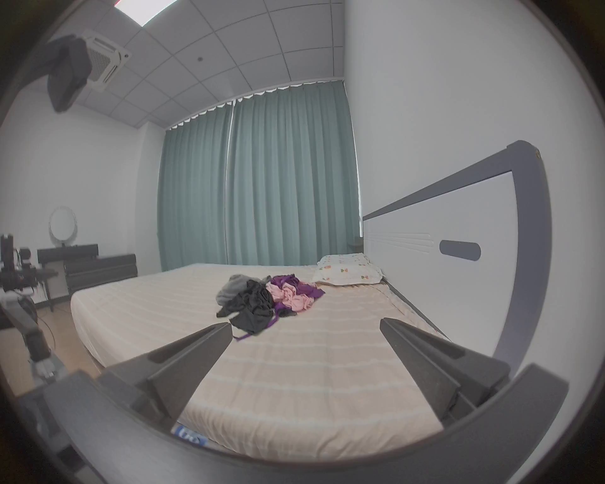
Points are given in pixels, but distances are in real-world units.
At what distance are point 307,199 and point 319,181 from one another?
255mm

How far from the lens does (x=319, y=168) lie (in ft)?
6.11

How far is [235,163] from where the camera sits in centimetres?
202.6

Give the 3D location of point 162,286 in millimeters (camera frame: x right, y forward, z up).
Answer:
(-976, 900, -310)

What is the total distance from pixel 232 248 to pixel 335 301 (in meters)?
1.76

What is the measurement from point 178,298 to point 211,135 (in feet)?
8.17

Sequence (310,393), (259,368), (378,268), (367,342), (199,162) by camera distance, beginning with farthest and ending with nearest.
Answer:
(199,162)
(378,268)
(367,342)
(259,368)
(310,393)

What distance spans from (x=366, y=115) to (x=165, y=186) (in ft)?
10.52

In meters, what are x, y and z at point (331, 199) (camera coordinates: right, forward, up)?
(0.349, 1.879, 0.504)

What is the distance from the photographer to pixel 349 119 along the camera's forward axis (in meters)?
1.73

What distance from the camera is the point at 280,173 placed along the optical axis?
1931 millimetres

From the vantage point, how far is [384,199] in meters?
0.91

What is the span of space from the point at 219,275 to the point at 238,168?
1495 mm

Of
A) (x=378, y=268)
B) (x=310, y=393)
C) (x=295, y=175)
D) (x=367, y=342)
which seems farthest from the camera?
(x=295, y=175)

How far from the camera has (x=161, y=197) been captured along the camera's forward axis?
2.32 meters

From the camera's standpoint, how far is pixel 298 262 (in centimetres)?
196.0

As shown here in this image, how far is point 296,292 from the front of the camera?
711 mm

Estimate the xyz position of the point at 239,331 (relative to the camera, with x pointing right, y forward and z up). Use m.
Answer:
(-0.214, 0.494, -0.305)

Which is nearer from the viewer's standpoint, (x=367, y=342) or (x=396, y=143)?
(x=367, y=342)

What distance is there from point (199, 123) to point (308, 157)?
2.08 meters

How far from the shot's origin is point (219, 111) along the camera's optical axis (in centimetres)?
203.7

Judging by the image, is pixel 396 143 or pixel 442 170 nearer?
pixel 442 170

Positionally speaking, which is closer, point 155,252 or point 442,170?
point 442,170
